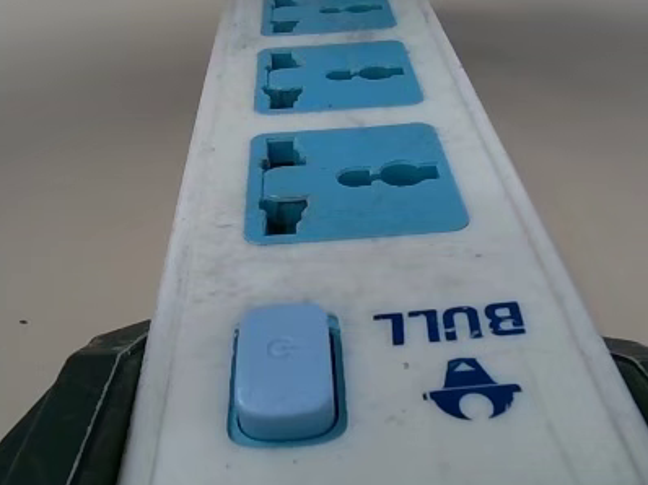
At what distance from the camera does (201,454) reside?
0.062 meters

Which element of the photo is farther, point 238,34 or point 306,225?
point 238,34

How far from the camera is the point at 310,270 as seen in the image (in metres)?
0.081

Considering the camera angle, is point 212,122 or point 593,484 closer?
point 593,484

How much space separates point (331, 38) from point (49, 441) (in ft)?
0.359

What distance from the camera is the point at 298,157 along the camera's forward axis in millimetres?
107

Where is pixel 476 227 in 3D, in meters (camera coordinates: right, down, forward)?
(0.021, -0.002, 0.087)

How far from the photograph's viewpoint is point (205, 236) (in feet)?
0.292

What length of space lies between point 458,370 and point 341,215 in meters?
0.031

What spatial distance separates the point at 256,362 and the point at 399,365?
0.61 inches

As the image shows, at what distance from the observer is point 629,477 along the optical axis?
6.0 centimetres

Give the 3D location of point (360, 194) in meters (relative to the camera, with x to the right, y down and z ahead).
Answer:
(0.005, -0.007, 0.095)

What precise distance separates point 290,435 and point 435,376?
0.017 metres

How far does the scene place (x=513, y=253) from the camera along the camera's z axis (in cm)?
8.3

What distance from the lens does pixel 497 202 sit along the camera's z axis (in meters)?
0.092

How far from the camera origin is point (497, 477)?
0.060 m

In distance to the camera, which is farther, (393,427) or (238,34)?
(238,34)

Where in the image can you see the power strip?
(368, 235)
